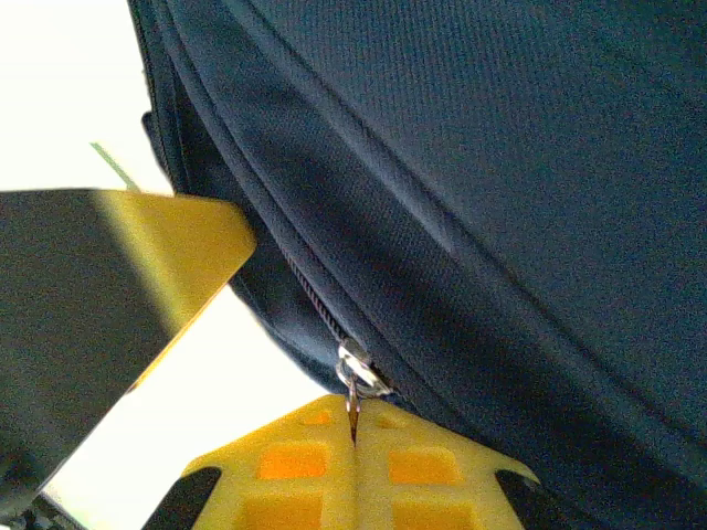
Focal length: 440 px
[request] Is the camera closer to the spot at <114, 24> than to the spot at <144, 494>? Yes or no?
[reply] yes
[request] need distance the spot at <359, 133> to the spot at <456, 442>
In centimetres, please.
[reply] Approximately 5.8 cm.
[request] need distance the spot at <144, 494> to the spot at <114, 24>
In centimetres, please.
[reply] It's about 32.9 cm.
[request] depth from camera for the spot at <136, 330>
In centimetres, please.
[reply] Around 9.2 cm.
